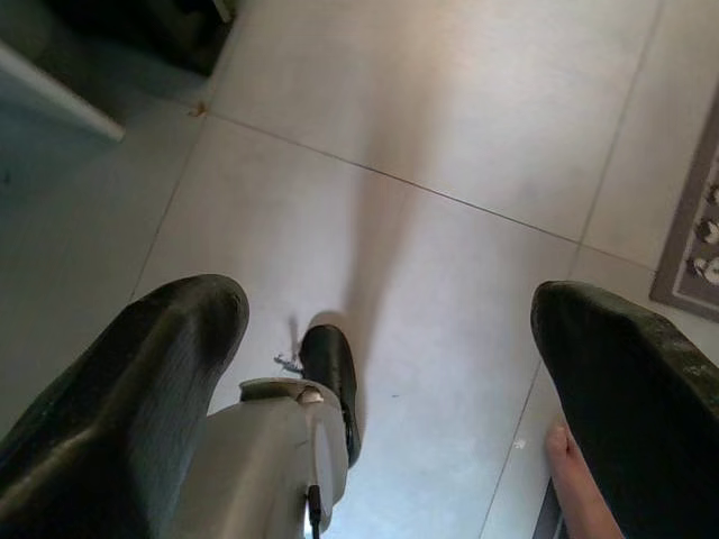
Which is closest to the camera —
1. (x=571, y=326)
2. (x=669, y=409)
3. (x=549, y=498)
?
(x=669, y=409)

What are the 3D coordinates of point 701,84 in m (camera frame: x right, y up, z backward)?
(0.484, 0.257, -0.639)

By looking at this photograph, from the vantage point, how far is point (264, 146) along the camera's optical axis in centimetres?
66.3

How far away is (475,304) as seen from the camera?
2.091ft

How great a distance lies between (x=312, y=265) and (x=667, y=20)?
2.027 feet

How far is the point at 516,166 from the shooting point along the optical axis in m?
0.645

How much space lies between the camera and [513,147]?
0.647 metres

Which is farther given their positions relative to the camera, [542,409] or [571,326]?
[542,409]

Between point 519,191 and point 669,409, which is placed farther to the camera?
point 519,191

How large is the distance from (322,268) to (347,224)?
7.3cm

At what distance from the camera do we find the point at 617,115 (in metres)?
0.644

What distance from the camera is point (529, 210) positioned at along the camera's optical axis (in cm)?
64.2

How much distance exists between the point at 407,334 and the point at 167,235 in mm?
378

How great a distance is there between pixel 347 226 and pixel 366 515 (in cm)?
41.2

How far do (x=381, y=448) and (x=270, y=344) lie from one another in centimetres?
21.7

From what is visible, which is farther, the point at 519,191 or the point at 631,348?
the point at 519,191

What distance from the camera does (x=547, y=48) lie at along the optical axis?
2.147 ft

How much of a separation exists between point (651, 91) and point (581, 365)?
726 millimetres

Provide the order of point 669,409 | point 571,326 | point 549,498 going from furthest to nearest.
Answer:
point 549,498, point 571,326, point 669,409

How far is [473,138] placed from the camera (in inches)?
25.57

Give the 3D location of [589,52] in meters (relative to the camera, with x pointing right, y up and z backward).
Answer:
(0.333, 0.310, -0.652)

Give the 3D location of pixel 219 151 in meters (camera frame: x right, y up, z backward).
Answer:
(-0.205, 0.170, -0.669)

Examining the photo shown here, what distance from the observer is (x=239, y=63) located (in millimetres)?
674
